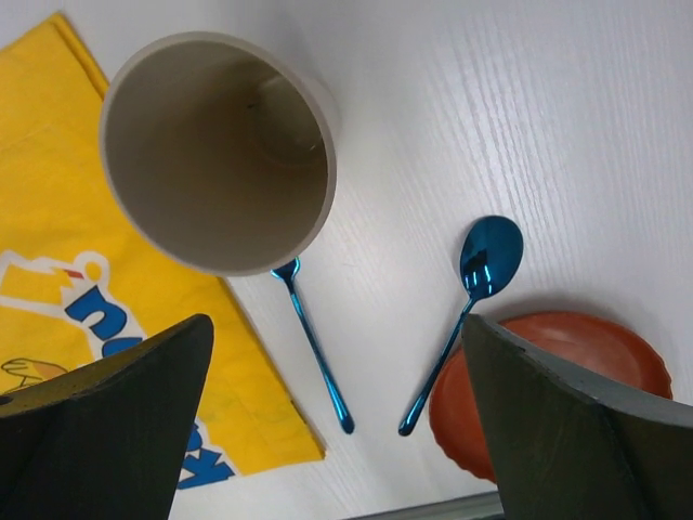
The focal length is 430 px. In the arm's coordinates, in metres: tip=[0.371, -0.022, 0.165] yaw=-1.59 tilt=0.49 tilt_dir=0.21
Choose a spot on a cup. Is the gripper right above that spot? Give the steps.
Cup: pixel (218, 134)
Where the gripper would land: (364, 209)
Error right in the image: about -0.077 m
Error up in the image: about 0.052 m
Image right, in the arm's axes = (cos(yaw), sin(yaw)) = (cos(-1.59), sin(-1.59)) = (-0.019, -1.000)
Image up, in the arm's axes = (-sin(yaw), cos(yaw)) = (1.000, -0.019)
Move = error right * image right + error up * image up = -0.077 * (-0.019, -1.000) + 0.052 * (1.000, -0.019) = (0.053, 0.076) m
Target = tip + move = (0.371, -0.022) + (0.053, 0.076) = (0.424, 0.054) m
Distance to move = sqrt(0.053^2 + 0.076^2) = 0.093 m
Lined up (within 0.02 m)? 0.093 >= 0.02, so no
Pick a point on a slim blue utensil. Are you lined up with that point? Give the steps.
Slim blue utensil: pixel (340, 408)
Where the gripper would land: (364, 209)
Error right in the image: about -0.015 m
Error up in the image: about -0.175 m
Image right, in the arm's axes = (cos(yaw), sin(yaw)) = (cos(-1.59), sin(-1.59)) = (-0.019, -1.000)
Image up, in the arm's axes = (-sin(yaw), cos(yaw)) = (1.000, -0.019)
Move = error right * image right + error up * image up = -0.015 * (-0.019, -1.000) + (-0.175) * (1.000, -0.019) = (-0.175, 0.018) m
Target = tip + move = (0.371, -0.022) + (-0.175, 0.018) = (0.196, -0.004) m
Distance to move = sqrt((-0.175)^2 + 0.018^2) = 0.176 m
Lined up (within 0.02 m)? 0.176 >= 0.02, so no
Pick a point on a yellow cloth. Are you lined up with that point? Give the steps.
Yellow cloth: pixel (76, 260)
Where the gripper would land: (364, 209)
Error right in the image: about -0.219 m
Error up in the image: about -0.049 m
Image right, in the arm's axes = (cos(yaw), sin(yaw)) = (cos(-1.59), sin(-1.59)) = (-0.019, -1.000)
Image up, in the arm's axes = (-sin(yaw), cos(yaw)) = (1.000, -0.019)
Move = error right * image right + error up * image up = -0.219 * (-0.019, -1.000) + (-0.049) * (1.000, -0.019) = (-0.045, 0.220) m
Target = tip + move = (0.371, -0.022) + (-0.045, 0.220) = (0.326, 0.198) m
Distance to move = sqrt((-0.045)^2 + 0.220^2) = 0.225 m
Lined up (within 0.02 m)? 0.225 >= 0.02, so no
